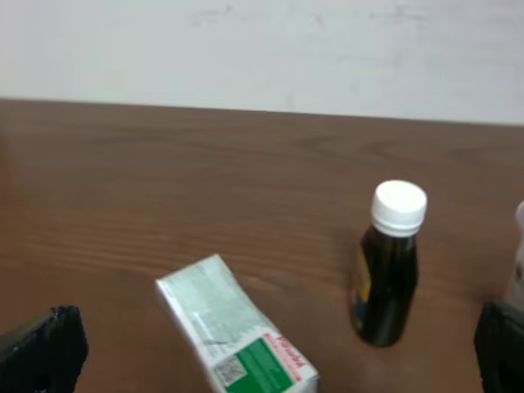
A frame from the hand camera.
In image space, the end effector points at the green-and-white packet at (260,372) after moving down.
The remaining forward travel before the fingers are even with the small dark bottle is 124 millimetres.
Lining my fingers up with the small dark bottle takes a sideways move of 69 millimetres to the right.
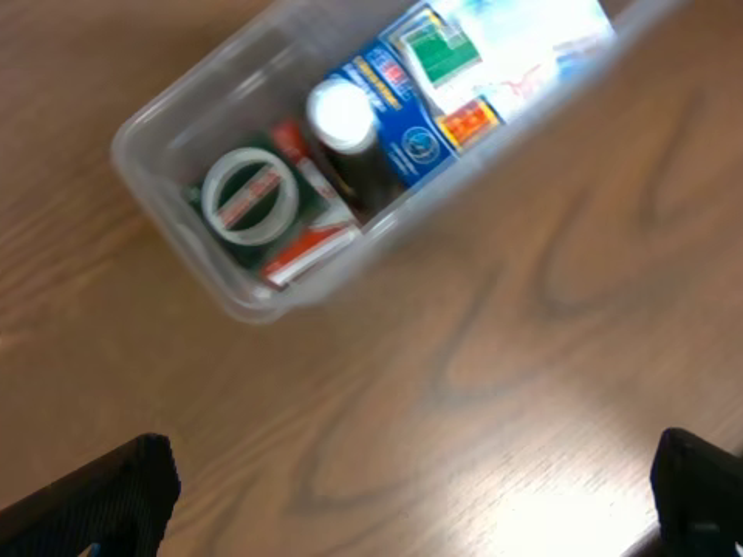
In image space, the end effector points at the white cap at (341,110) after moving up.
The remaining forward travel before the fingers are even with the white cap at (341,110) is 182 millimetres.
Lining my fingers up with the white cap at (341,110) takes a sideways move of 29 millimetres to the left.
